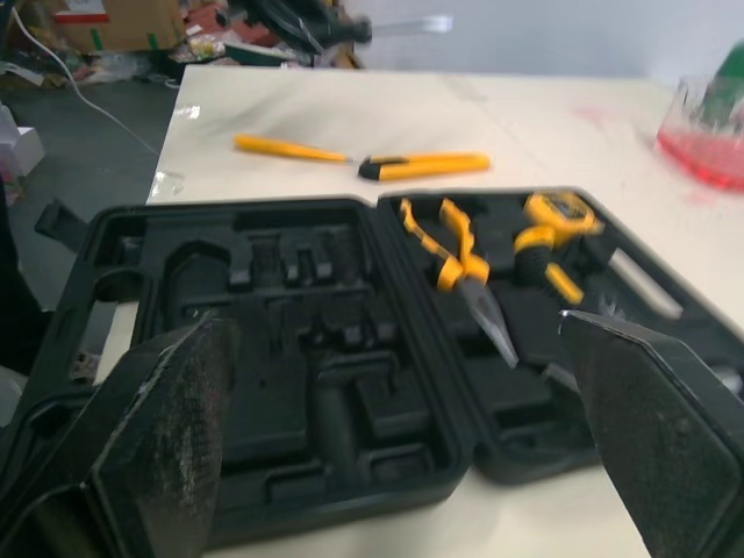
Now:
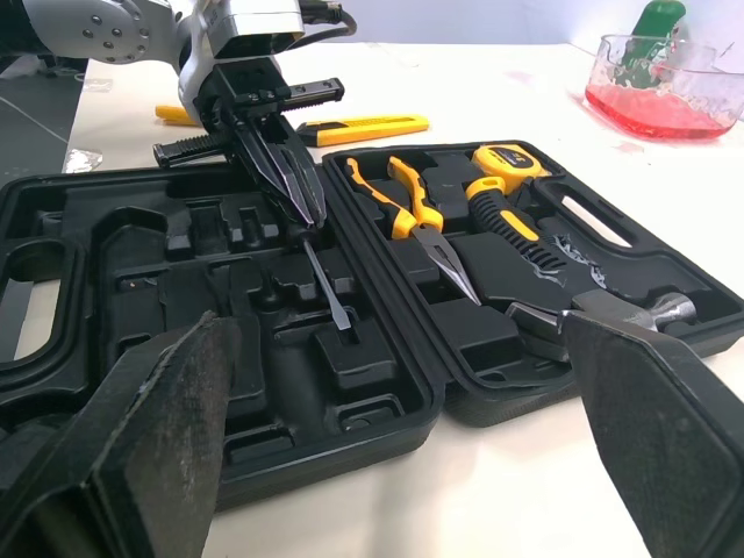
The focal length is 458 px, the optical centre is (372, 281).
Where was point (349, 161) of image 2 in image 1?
[403, 202]
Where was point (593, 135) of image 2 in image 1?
[658, 181]
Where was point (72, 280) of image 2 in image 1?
[147, 308]
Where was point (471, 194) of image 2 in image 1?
[519, 245]
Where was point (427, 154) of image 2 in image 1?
[480, 198]
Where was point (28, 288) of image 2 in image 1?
[112, 308]
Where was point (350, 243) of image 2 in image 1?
[397, 289]
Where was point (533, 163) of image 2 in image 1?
[586, 213]
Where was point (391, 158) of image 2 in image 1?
[444, 202]
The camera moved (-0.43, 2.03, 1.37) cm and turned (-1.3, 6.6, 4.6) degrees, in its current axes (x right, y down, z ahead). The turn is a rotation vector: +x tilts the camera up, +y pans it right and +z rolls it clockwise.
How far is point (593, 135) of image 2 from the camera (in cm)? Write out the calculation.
Same point in image 1: (658, 181)
Lens distortion: small
Corrected for the turn = (658, 181) rotated by (1.3, -6.6, -4.6) degrees = (582, 157)
Shift in y = 157 − 135 = 22 px
Pixels from centre = 157 − 281 = -124 px
Depth = (focal length × move down − pixels from centre × move ahead) ÷ shift = (458 × 2.03 − (-124) × 1.37) ÷ 22 = (929.74 − (-169.88)) ÷ 22 = 1099.62 ÷ 22 = 50.0 cm
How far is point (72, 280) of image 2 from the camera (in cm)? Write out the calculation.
Same point in image 1: (147, 308)
Lens distortion: small
Corrected for the turn = (147, 308) rotated by (1.3, -6.6, -4.6) degrees = (80, 320)
Shift in y = 320 − 280 = 40 px
Pixels from centre = 320 − 281 = 39 px
Depth = (focal length × move down − pixels from centre × move ahead) ÷ shift = (458 × 2.03 − 39 × 1.37) ÷ 40 = (929.74 − 53.43) ÷ 40 = 876.31 ÷ 40 = 21.9 cm
